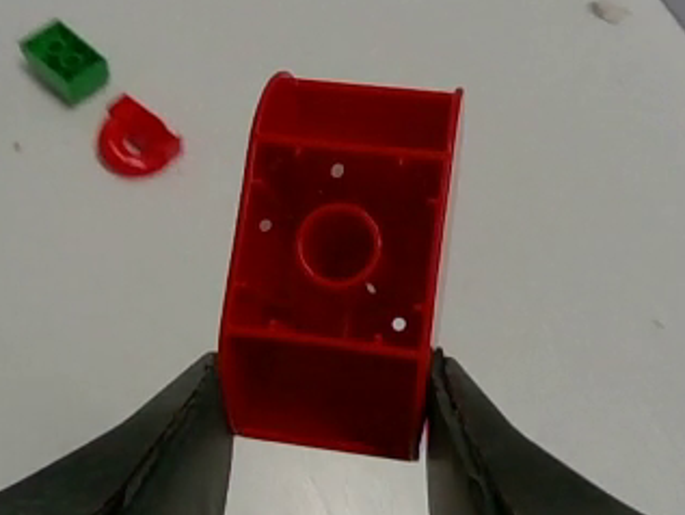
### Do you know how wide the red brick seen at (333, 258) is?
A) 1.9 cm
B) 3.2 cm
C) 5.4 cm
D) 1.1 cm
B

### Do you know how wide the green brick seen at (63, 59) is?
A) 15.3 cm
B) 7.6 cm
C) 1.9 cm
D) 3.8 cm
D

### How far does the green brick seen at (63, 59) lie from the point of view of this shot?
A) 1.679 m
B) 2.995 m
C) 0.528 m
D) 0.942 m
C

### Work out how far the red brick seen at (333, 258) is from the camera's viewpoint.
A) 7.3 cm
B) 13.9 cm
B

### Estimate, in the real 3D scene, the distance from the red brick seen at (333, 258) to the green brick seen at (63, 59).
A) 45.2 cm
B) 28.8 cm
A

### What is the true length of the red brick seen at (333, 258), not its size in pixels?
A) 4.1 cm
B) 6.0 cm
B

